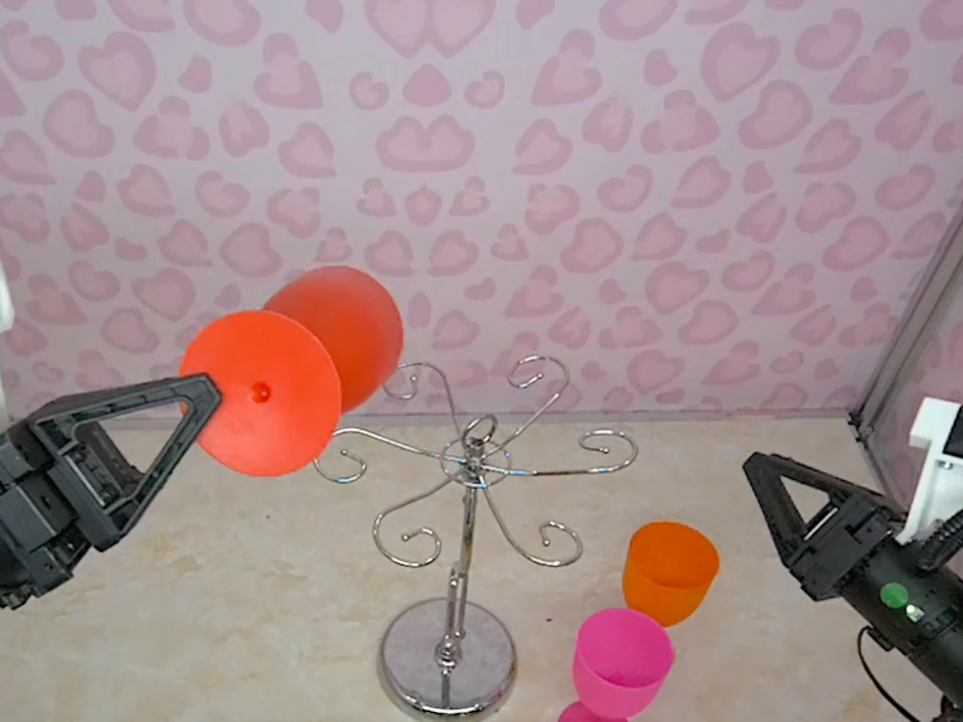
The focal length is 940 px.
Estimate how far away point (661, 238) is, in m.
1.069
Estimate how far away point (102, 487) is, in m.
0.426
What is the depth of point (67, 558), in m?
0.407
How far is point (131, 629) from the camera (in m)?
1.038
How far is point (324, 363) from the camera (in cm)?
40.8
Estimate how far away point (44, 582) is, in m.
0.398
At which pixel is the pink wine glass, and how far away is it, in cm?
(622, 660), 87.6 cm
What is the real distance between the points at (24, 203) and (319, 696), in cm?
61.8
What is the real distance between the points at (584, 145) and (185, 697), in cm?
70.9
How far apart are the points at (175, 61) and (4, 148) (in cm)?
20.8
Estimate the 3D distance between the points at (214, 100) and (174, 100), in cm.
4.0
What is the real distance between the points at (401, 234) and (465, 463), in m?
0.407
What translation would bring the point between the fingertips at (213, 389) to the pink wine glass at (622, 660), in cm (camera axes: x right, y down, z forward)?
30.5, 20.0, 44.8
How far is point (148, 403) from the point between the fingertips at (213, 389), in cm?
3.0
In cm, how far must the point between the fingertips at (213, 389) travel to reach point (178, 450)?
3.2
